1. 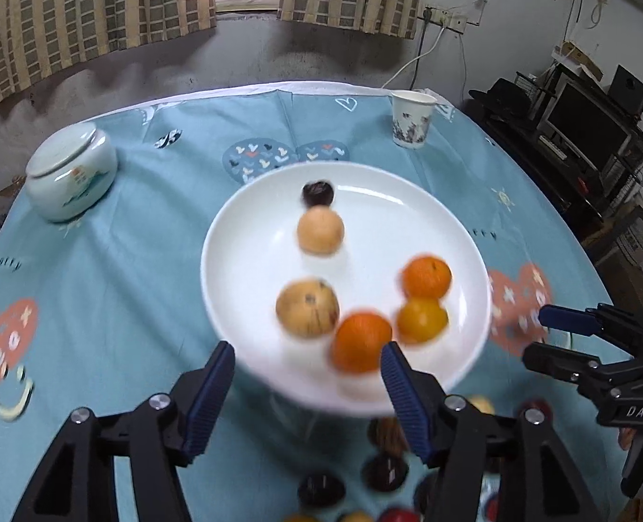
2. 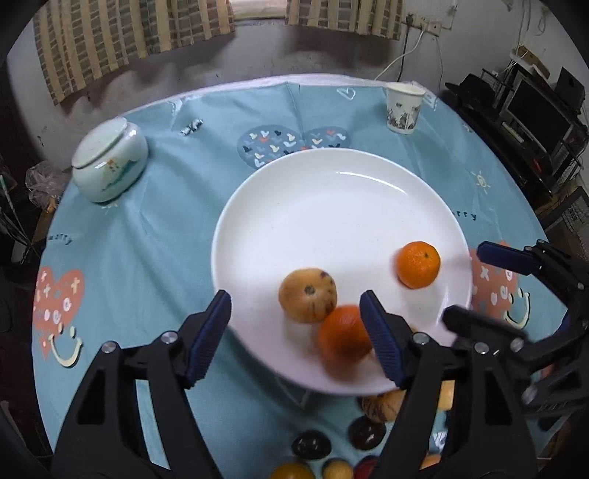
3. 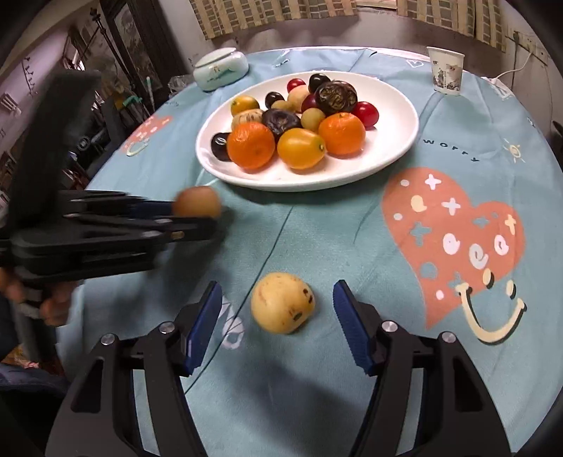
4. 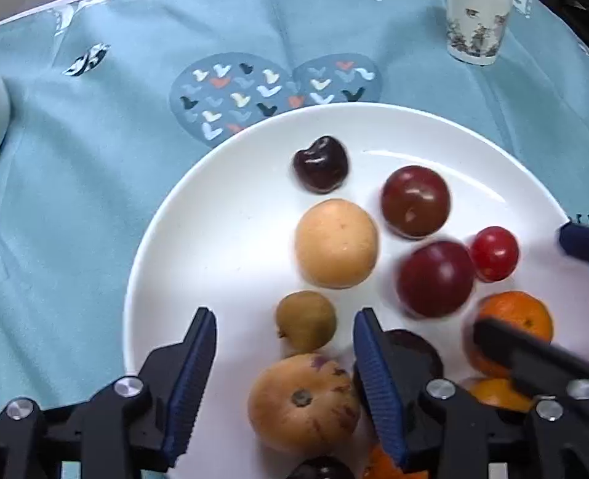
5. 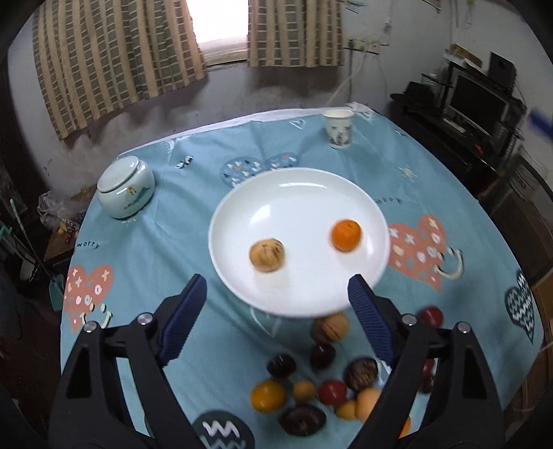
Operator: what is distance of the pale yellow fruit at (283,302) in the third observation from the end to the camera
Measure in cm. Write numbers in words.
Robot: Eleven centimetres
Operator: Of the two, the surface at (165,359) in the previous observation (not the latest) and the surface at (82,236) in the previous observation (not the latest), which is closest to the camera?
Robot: The surface at (165,359) in the previous observation (not the latest)
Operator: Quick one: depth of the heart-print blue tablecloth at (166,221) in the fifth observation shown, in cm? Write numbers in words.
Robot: Thirty-four centimetres
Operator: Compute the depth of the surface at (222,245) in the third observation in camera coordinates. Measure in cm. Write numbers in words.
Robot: Eighteen centimetres
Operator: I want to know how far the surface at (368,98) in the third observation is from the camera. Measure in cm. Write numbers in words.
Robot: Twenty-three centimetres
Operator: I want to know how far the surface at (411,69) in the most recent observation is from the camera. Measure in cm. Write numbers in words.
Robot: Ninety centimetres
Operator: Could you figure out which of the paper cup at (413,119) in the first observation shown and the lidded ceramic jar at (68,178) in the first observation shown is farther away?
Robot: The paper cup
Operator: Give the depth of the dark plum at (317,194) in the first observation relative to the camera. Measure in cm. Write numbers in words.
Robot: Twenty-eight centimetres
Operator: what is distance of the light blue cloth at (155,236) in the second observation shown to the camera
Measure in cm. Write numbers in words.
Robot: Twenty-two centimetres
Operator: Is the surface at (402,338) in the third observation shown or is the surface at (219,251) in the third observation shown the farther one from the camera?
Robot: The surface at (219,251) in the third observation shown
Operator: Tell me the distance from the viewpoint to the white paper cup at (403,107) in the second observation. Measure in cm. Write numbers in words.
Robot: Thirty centimetres
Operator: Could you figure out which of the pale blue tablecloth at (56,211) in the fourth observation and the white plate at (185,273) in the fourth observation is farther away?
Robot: The pale blue tablecloth
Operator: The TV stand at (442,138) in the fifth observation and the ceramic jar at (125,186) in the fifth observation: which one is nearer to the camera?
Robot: The ceramic jar
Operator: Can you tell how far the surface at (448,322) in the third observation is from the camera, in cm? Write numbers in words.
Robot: Ten centimetres
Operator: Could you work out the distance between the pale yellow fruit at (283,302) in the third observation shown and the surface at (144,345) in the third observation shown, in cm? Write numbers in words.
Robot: Eight centimetres
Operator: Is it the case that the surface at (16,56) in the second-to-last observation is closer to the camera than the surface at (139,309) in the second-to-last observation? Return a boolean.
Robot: False
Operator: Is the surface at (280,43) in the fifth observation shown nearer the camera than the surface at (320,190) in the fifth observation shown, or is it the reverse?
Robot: The surface at (320,190) in the fifth observation shown
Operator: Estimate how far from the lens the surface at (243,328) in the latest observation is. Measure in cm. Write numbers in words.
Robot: Twenty-three centimetres
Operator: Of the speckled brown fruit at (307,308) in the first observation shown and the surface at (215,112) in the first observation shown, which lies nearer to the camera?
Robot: The speckled brown fruit at (307,308) in the first observation shown
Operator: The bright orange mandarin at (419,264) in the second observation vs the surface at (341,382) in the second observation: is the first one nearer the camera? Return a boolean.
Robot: False
